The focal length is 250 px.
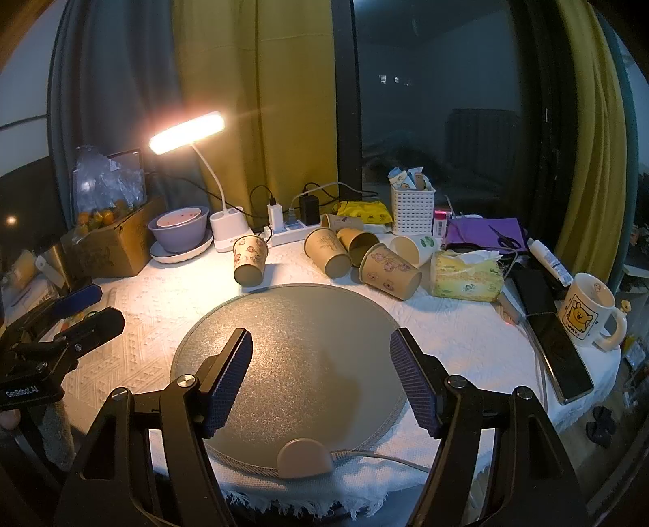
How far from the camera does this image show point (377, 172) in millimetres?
670

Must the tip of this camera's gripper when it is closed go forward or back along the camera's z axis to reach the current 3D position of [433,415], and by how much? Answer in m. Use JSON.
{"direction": "back", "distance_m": 0.066}

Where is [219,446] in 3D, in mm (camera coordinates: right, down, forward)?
(-104, 185, 189)

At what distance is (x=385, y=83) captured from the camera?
538 mm

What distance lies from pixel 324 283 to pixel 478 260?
268 mm

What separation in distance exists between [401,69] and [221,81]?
1.608 ft

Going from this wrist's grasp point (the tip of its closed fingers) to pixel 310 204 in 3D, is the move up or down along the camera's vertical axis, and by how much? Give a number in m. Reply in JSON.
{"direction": "up", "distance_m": 0.183}

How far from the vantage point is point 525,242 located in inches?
16.80

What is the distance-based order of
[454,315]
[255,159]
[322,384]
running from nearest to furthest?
[322,384], [454,315], [255,159]

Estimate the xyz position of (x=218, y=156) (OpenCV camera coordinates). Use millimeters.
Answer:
(-245, -259, 519)

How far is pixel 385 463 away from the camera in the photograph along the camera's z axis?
0.17 m

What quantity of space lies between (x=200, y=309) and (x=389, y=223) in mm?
475

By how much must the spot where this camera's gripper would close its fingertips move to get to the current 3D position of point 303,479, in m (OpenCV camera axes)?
(-0.017, 0.154, 0.033)

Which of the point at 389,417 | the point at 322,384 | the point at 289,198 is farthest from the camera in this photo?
the point at 289,198

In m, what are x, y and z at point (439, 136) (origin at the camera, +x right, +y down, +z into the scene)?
(0.377, -0.409, 0.652)

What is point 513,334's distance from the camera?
0.28m

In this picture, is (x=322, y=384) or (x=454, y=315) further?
(x=454, y=315)

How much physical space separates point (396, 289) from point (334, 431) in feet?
0.74

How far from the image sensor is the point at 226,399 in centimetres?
7.9

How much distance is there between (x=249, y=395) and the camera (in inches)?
9.82

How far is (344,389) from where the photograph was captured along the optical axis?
0.25m

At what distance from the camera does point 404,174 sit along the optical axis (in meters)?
0.54

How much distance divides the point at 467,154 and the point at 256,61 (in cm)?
72.7

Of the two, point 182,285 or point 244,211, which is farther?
point 244,211

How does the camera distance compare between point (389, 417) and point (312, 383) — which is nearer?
point (389, 417)

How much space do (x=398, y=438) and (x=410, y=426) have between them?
0.063 feet

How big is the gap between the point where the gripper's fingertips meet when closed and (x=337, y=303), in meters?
0.26
